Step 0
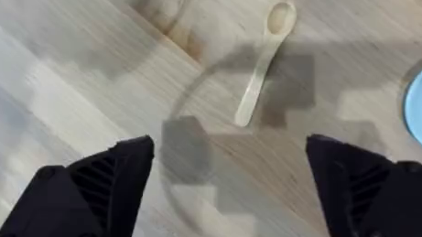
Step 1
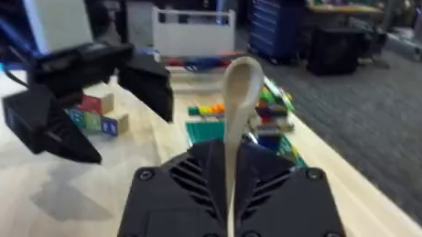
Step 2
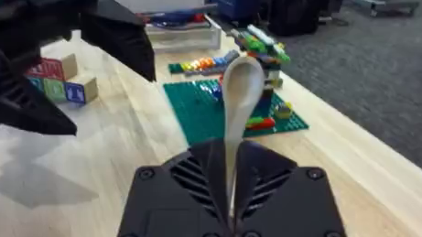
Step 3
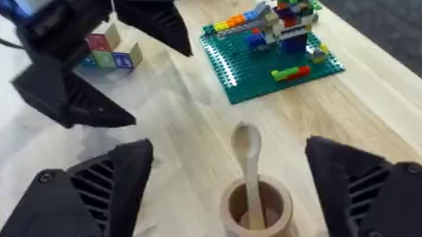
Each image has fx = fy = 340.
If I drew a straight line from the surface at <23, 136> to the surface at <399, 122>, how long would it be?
Roughly 45.4 cm.
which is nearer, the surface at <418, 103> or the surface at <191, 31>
The surface at <418, 103>.
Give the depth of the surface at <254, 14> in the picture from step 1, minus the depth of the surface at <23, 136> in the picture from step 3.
351.0 cm.
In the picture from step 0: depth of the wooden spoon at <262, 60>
Roughly 27.8 cm.
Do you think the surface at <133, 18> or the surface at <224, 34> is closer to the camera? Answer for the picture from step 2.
The surface at <133, 18>.
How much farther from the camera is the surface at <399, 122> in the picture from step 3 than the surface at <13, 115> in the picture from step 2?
11.5 cm.
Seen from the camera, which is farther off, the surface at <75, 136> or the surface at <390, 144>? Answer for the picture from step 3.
The surface at <75, 136>.
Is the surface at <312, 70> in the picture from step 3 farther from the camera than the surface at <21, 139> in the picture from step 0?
Yep.
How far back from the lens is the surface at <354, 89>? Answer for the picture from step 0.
Roughly 27.0 cm.
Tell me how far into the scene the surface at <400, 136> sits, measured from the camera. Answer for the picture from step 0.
Roughly 26.9 cm.
